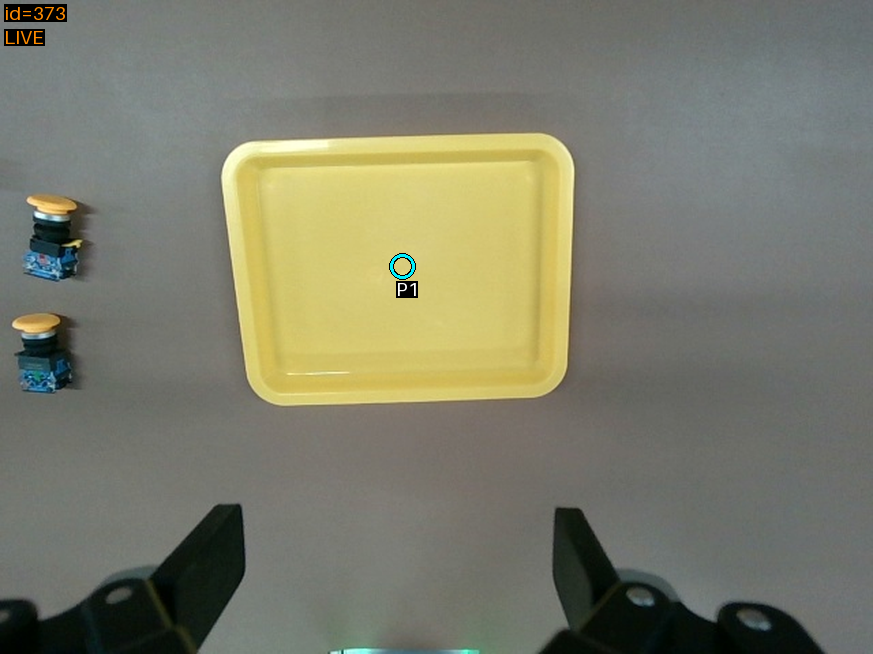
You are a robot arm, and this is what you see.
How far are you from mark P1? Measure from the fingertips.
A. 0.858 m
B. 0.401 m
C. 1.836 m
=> B
